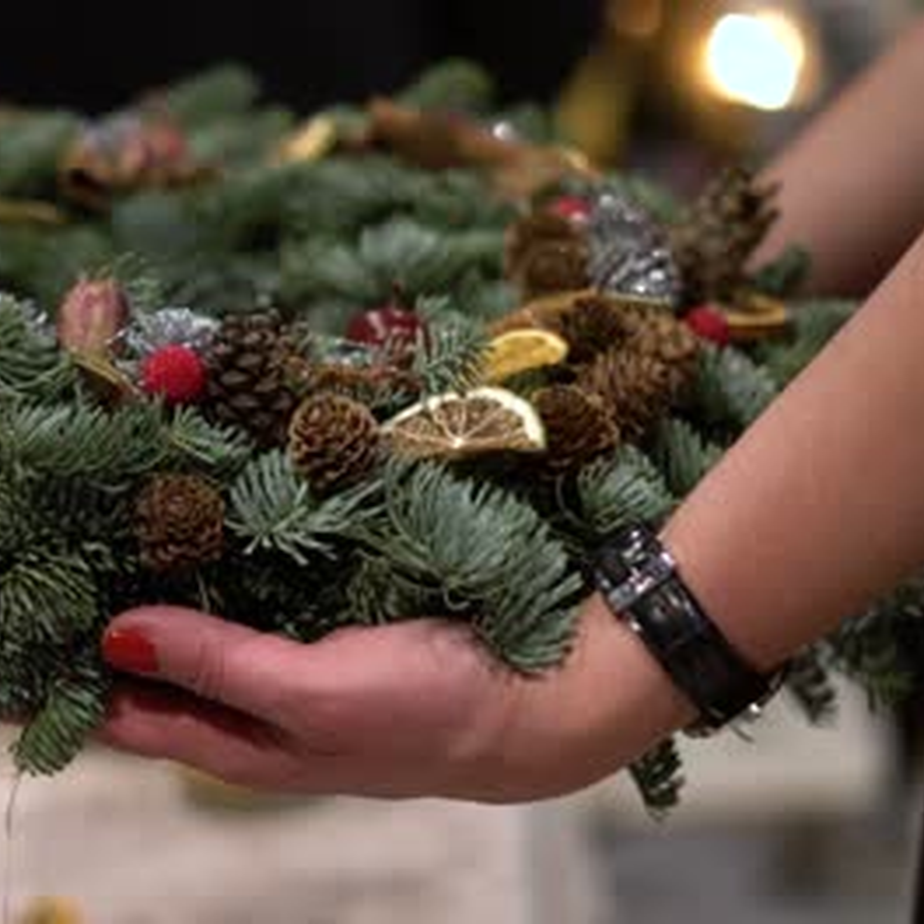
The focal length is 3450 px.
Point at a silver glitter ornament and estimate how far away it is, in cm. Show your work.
Position in the image: (631, 250)
Endpoints: (596, 194), (666, 302)
Apparent size = √((666 - 596)² + (302 - 194)²) = 129 px
Real size ≈ 4.1 cm
Distance = focal length · real size / apparent size = 3450 · 4.1 / 129 = 109.7 cm
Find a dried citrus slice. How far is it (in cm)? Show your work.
Position in the image: (467, 425)
Endpoints: (386, 432), (540, 425)
Apparent size = √((540 - 386)² + (432 - 425)²) = 154 px
Real size ≈ 4.3 cm
Distance = focal length · real size / apparent size = 3450 · 4.3 / 154 = 96.3 cm
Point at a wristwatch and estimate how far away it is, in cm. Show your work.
Position in the image: (680, 631)
Endpoints: (610, 540), (747, 715)
Apparent size = √((747 - 610)² + (715 - 540)²) = 222 px
Real size ≈ 6.0 cm
Distance = focal length · real size / apparent size = 3450 · 6.0 / 222 = 93.2 cm
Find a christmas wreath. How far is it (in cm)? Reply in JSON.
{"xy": [138, 390], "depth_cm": 97.0}
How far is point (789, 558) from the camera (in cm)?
92.9
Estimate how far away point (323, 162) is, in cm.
124.3
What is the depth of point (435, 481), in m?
0.944
